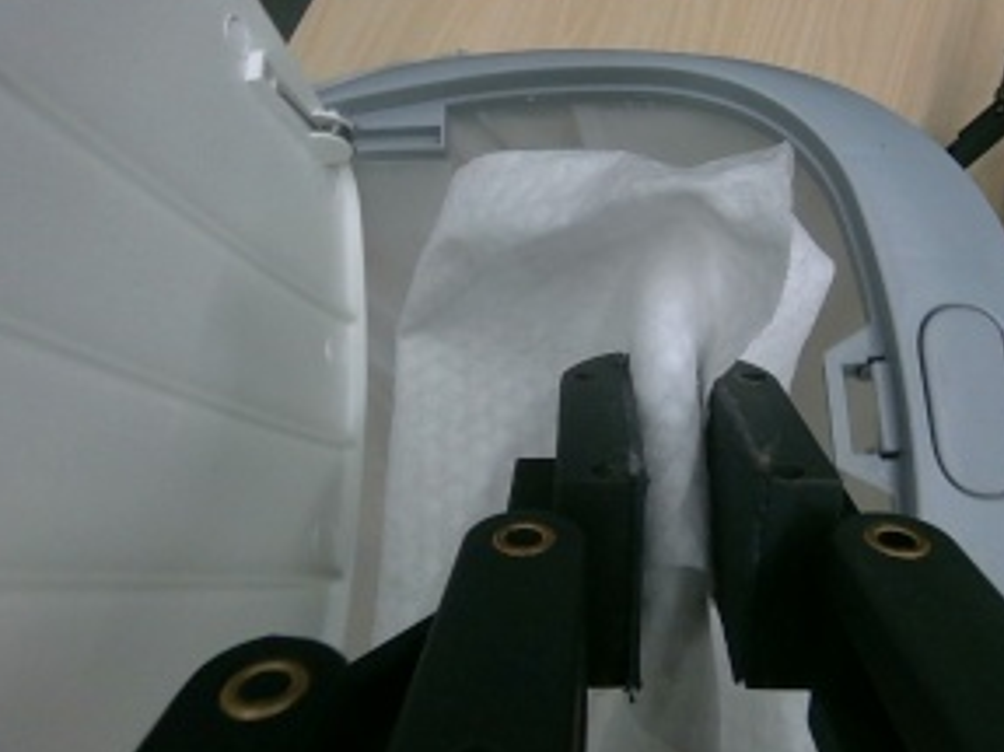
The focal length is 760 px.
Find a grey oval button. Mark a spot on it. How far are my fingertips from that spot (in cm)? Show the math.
Where the fingertips would meet: pixel (659, 418), depth ≈ 11.4 cm
Grey oval button: pixel (963, 341), depth ≈ 16.4 cm
Forward = object depth - fingertip depth = 16.4 - 11.4 = 5.0 cm
Right of the fingertips ≈ 7.0 cm
Down from the fingertips ≈ -1.3 cm
Straight-line distance = √(forward² + right² + down²) = √(5.0² + 7.0² + (-1.3)²) = 8.7 cm
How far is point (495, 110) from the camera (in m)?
0.20
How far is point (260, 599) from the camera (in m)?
0.15
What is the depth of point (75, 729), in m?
0.11
